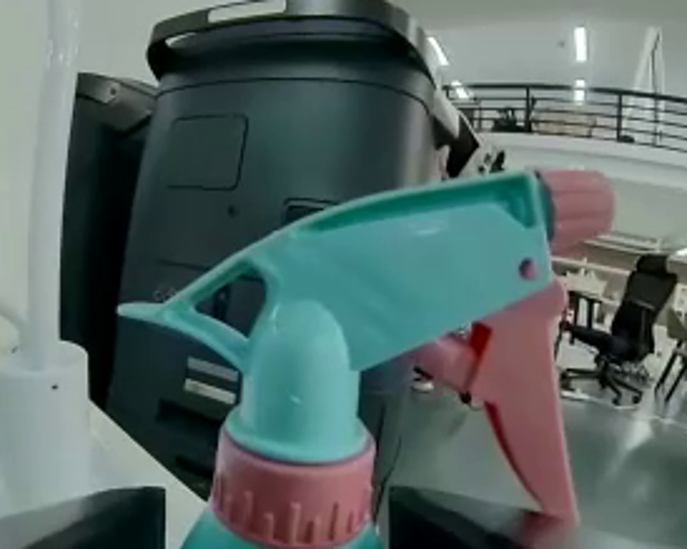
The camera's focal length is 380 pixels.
Prompt: The spot at 587,23 farther than the spot at 457,124 by? (Unit: cm) A rough figure will do.
Response: Looks like 351 centimetres.

Prompt: If I'm looking through this camera, how far away is the spot at 592,71? (Unit: cm) A rough figure will do.
Response: About 458 centimetres from the camera.

Prompt: camera to the spot at 204,535 distance pls
(Unit: cm) A rough figure will do.
Response: Depth: 6 centimetres.

Prompt: I want to know how far the spot at 592,71 is from the spot at 492,269. (Unit: cm) A rough figure will do.
Response: Straight line: 631 centimetres.

